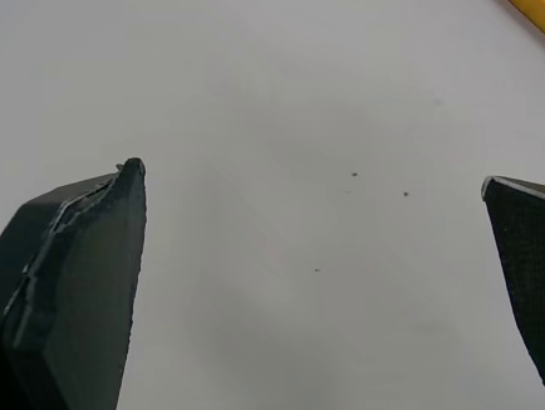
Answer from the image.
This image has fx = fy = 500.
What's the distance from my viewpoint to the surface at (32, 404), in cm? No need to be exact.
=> 6 cm.
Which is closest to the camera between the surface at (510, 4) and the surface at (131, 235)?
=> The surface at (131, 235).
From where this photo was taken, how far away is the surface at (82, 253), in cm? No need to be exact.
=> 7 cm.
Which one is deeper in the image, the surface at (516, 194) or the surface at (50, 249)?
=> The surface at (516, 194).
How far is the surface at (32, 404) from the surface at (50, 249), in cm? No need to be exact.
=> 2 cm.
